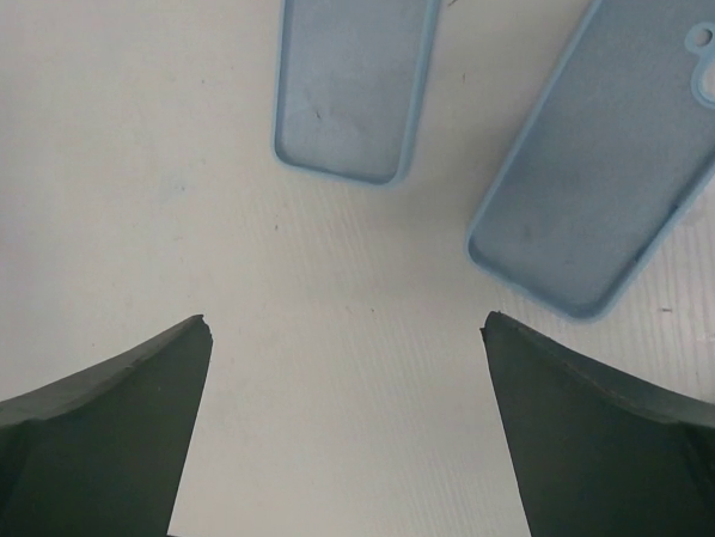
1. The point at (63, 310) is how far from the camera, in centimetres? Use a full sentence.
The point at (63, 310) appears at a camera distance of 40.8 centimetres.
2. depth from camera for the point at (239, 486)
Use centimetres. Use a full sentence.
Looking through the camera, the point at (239, 486) is about 37.4 centimetres away.
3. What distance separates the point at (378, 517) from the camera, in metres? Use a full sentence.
Seen from the camera, the point at (378, 517) lies at a depth of 0.324 metres.
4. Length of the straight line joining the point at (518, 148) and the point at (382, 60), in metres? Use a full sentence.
The point at (518, 148) and the point at (382, 60) sit about 0.083 metres from each other.
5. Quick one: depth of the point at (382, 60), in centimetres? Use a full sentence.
In this image, the depth of the point at (382, 60) is roughly 23.9 centimetres.
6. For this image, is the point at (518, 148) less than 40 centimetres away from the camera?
Yes
